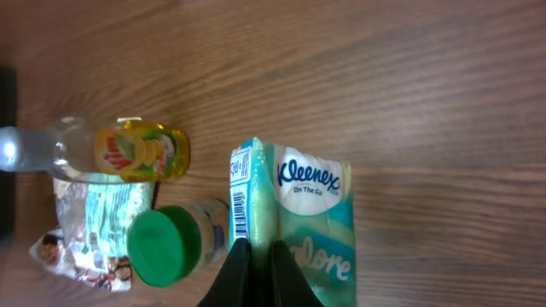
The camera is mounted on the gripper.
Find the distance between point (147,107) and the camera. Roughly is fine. about 36 centimetres
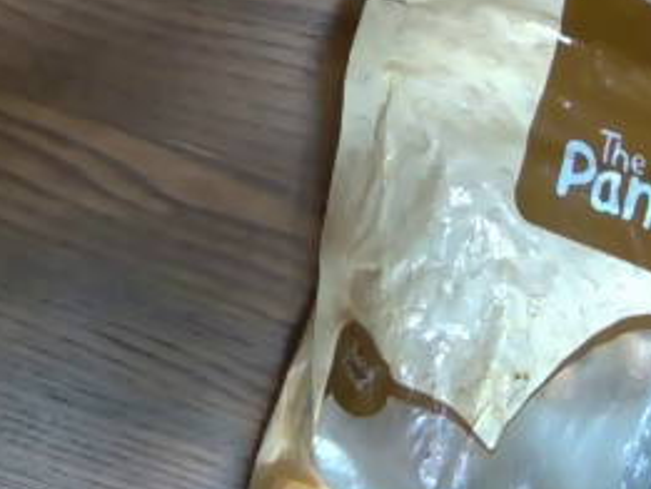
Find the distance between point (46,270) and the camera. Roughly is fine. about 22 centimetres
